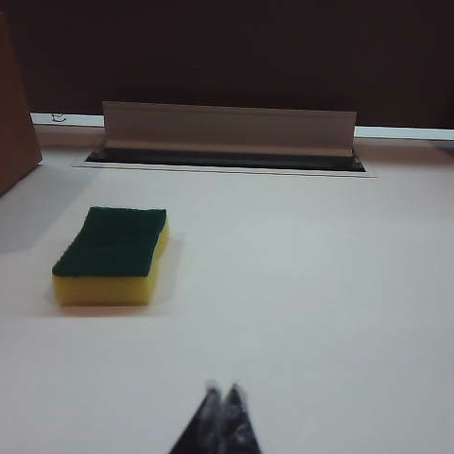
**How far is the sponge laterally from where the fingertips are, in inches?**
Left by 4.5 in

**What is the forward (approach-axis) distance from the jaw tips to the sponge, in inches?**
Approximately 7.6 in

